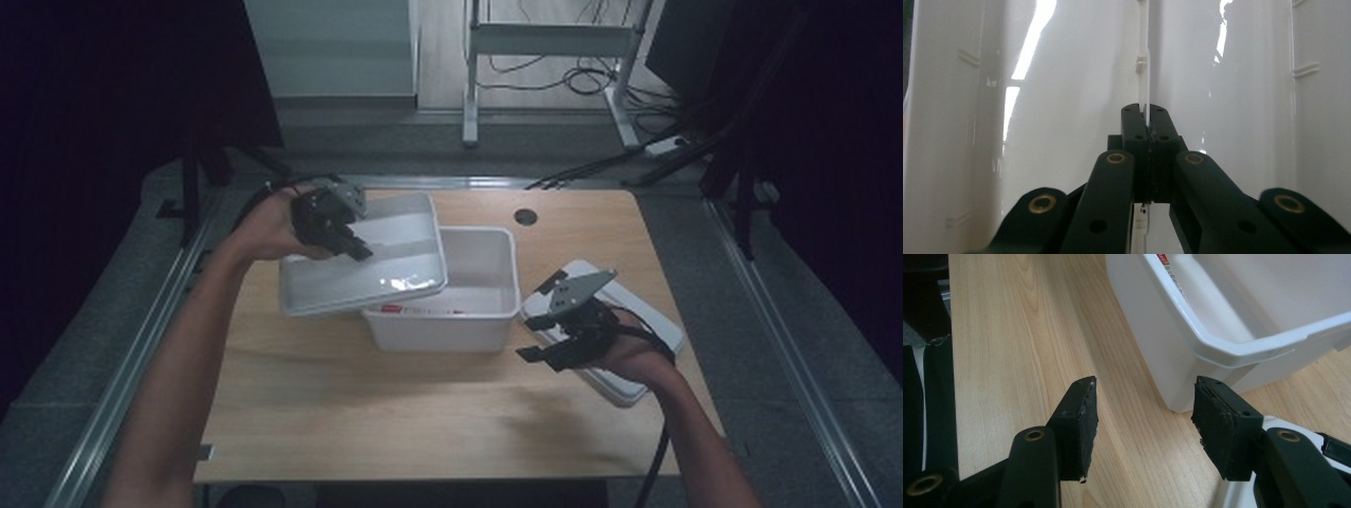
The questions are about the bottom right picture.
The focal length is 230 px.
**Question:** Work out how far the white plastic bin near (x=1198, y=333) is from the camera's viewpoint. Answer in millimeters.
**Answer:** Roughly 112 mm from the viewpoint.

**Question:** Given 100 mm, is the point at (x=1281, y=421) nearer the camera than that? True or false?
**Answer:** False

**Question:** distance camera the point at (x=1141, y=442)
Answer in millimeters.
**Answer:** 215 mm.

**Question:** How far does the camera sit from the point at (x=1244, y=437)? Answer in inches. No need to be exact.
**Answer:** 3 in from the camera.

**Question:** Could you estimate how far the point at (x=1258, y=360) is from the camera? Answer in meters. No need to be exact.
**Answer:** Close to 0.12 m.

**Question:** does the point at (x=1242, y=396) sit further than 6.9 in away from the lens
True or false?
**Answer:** True

